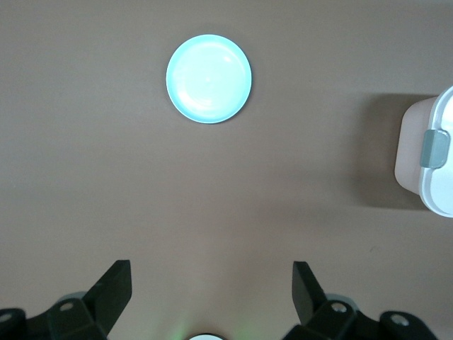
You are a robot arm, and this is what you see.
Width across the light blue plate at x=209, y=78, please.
Probably around 185 millimeters.
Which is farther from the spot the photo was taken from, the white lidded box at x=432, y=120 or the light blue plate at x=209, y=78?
The light blue plate lies farther out.
